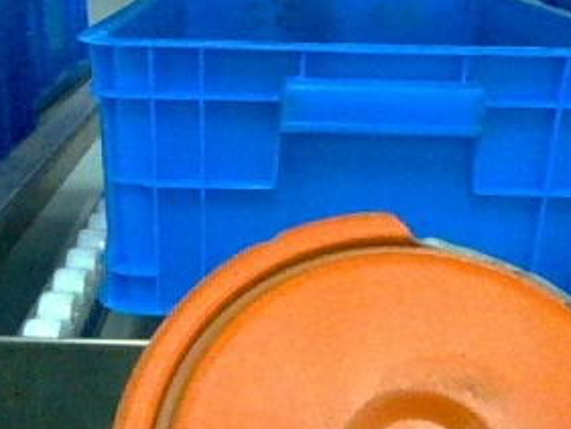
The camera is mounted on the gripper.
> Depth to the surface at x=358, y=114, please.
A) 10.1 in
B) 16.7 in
B
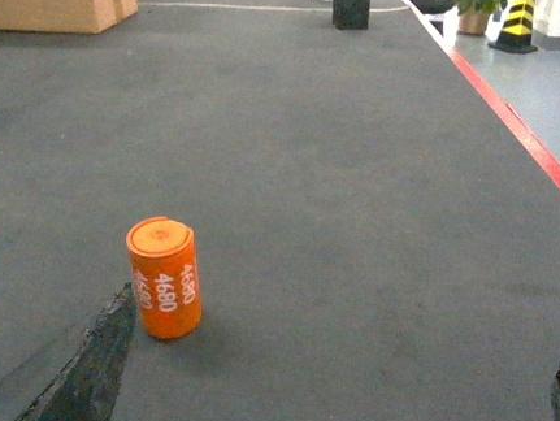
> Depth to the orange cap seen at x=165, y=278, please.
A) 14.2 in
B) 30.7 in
A
